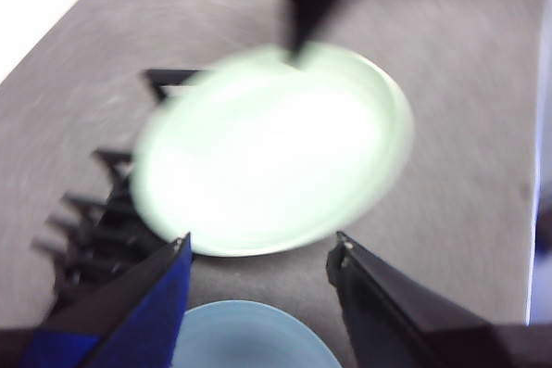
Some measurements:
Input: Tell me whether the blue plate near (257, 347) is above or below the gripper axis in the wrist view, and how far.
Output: Down by 171 millimeters
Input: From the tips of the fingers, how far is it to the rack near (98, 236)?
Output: Approximately 254 millimeters
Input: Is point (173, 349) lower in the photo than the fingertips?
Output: Yes
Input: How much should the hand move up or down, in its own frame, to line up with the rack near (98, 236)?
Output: Down by 107 millimeters
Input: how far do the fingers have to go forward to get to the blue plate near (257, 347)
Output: Approximately 135 millimeters
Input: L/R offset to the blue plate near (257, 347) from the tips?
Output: Left by 4 millimeters
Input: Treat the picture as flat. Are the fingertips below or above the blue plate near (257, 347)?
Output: Above
